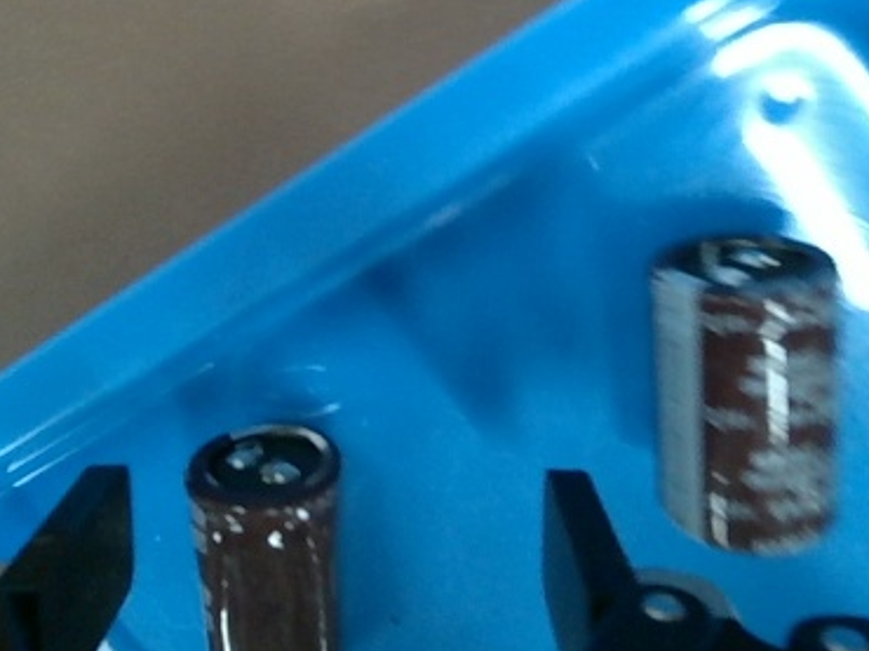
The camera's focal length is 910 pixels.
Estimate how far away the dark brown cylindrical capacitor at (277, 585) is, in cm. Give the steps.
True size: about 2.4 cm
Edges: (202, 588), (333, 583)
Apparent size = sqrt((333 - 202)^2 + (588 - 583)^2) = 131 px
Depth = focal length * true size / apparent size = 910 * 2.4 / 131 = 16.7 cm
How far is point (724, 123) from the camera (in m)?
0.155
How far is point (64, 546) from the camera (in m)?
0.127
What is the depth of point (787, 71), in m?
0.152
